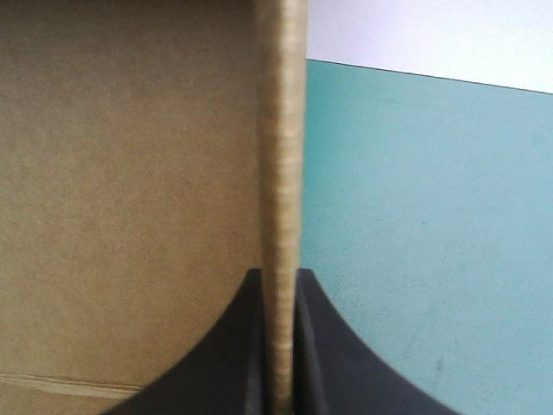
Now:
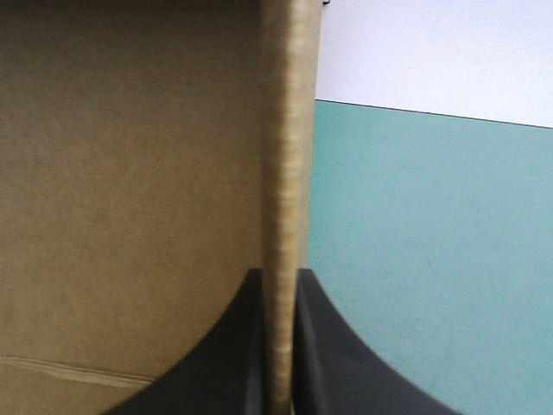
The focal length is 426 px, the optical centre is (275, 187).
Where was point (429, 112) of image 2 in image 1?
[435, 76]
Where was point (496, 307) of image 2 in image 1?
[483, 270]
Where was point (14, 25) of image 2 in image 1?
out of view
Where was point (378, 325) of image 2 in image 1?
[365, 282]
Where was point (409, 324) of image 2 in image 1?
[395, 283]
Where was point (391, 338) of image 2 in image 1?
[376, 295]
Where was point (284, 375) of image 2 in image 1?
moved
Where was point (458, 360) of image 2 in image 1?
[440, 319]
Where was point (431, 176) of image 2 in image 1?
[431, 141]
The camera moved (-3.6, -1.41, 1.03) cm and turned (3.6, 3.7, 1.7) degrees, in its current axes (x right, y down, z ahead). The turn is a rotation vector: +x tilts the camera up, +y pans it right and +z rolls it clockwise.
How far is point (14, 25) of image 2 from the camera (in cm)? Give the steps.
In image 1: out of view, so can't triangulate
Estimated depth ≈ 18.5 cm
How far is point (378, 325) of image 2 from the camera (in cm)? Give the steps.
In image 1: (365, 282)
Lens distortion: small
Without the rotation = (365, 282) rotated by (-3.6, -3.7, -1.7) degrees = (341, 307)
Parallax in x = 341 - 378 = -37 px
Pixels from centre = 341 - 275 = 66 px
Depth = (focal length * move right - pixels from centre * move ahead) / parallax = (426 * (-3.6) - 66 * 1.03) / (-37) = (-1533.6 - 67.98) / (-37) = -1601.58 / (-37) = 43.3 cm
